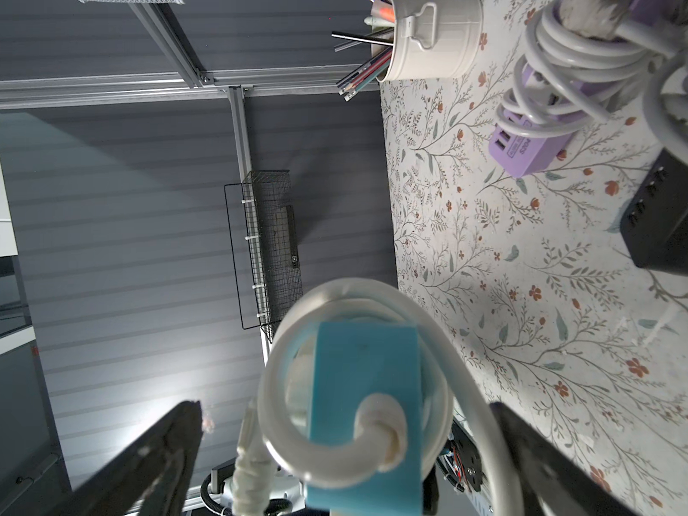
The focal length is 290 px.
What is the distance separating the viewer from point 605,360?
25.9cm

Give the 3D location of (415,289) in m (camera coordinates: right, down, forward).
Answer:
(0.168, 0.068, 0.684)

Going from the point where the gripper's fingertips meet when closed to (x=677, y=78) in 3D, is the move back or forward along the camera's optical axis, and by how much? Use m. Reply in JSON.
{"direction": "forward", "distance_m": 0.057}

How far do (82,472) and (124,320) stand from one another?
0.389 metres

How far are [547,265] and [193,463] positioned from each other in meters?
0.344

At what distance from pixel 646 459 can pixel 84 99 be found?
3.581ft

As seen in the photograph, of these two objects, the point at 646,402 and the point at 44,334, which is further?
the point at 44,334

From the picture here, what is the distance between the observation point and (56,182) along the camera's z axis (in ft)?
2.297

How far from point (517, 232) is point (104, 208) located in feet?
2.930

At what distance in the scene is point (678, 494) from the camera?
0.220m

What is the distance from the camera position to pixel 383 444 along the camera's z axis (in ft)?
0.219

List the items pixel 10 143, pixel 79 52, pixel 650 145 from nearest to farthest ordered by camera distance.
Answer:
1. pixel 650 145
2. pixel 79 52
3. pixel 10 143

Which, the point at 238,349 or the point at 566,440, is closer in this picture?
the point at 566,440

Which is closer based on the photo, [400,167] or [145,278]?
[400,167]

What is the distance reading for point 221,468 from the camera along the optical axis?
1.381 ft

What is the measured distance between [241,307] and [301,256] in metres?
0.207

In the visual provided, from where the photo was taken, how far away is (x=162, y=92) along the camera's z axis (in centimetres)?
70.2

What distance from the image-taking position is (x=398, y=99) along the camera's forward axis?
0.625 meters

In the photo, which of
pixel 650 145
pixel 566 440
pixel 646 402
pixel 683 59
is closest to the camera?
pixel 683 59

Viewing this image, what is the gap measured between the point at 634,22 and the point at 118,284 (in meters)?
0.953

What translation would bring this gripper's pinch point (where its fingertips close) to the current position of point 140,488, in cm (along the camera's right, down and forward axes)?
(-4.9, 0.2, -2.6)

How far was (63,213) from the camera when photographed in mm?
708

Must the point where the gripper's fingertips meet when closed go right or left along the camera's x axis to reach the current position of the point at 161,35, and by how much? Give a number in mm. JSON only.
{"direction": "left", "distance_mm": 333}

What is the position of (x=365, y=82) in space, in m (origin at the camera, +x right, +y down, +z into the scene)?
(0.031, -0.237, 0.413)

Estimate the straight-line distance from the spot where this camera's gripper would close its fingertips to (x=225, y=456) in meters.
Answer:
0.923

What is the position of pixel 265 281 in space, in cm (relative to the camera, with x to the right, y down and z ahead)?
(-21.0, 5.7, 77.8)

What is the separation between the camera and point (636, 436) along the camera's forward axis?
9.58 inches
